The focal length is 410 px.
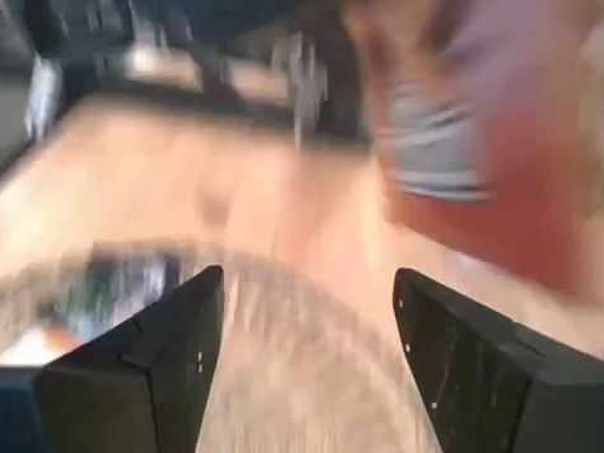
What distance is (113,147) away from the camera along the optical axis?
1.560 ft

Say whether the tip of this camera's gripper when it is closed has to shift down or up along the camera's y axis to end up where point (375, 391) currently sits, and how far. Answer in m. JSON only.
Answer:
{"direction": "down", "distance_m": 0.101}

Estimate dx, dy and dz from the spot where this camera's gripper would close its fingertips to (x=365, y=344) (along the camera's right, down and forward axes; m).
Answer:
(0.047, 0.075, 0.218)

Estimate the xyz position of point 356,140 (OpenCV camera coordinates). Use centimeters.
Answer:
(7.6, -12.1, 57.8)

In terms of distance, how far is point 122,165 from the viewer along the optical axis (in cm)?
45.2

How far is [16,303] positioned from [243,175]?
265 millimetres

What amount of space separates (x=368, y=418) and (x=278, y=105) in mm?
432

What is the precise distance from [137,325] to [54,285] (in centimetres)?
29.2

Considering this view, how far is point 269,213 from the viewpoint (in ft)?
1.414

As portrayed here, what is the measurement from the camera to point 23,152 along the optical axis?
1.428ft

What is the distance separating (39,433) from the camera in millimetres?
34

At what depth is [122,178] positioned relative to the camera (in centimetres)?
43.4

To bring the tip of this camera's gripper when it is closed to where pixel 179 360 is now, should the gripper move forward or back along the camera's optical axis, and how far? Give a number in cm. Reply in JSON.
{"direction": "back", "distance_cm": 4.4}

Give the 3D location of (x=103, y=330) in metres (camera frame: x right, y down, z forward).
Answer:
(-0.140, 0.073, 0.278)

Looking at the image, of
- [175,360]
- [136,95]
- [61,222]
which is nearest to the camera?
[175,360]

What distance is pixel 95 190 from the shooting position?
409 millimetres

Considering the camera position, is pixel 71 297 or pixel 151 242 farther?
pixel 151 242

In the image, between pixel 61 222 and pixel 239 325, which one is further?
pixel 61 222

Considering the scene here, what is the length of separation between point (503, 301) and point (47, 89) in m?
0.562

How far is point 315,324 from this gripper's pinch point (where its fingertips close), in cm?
23.1

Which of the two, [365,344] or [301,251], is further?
[301,251]

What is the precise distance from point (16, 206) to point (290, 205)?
27.2 cm

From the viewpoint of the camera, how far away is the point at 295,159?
0.524 m

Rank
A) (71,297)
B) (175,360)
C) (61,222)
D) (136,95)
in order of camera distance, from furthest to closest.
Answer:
(136,95), (61,222), (71,297), (175,360)

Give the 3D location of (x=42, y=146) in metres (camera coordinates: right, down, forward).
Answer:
(-0.304, -0.093, 0.452)

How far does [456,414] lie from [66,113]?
23.03 inches

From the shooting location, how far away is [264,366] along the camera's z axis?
0.961ft
